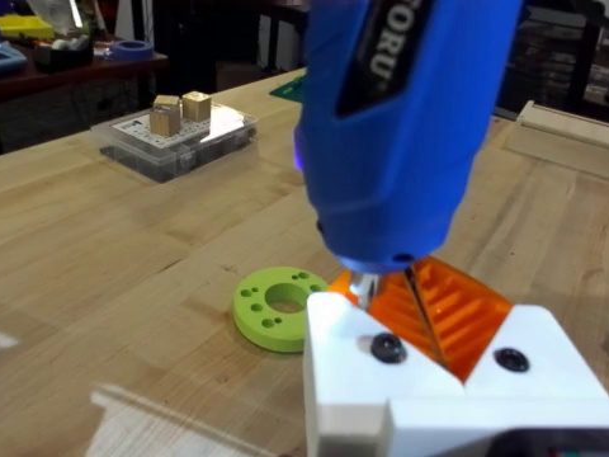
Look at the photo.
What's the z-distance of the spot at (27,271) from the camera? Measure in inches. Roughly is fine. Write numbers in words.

Sixteen inches.

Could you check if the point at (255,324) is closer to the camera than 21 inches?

Yep.

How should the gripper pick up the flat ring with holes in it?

Grip it by its outer rim.

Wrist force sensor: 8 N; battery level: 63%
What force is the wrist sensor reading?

The wrist force sensor reads 8 N.

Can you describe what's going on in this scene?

A blue tool with white lettering is close to the camera, next to white and orange parts fixed with dark screws. Below it is a light wooden tabletop with a lime-green ring and a clear plastic case holding some small wooden blocks. Another table with various items on it can be seen in the dim background.

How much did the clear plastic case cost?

I can't tell what the case cost from a photo.

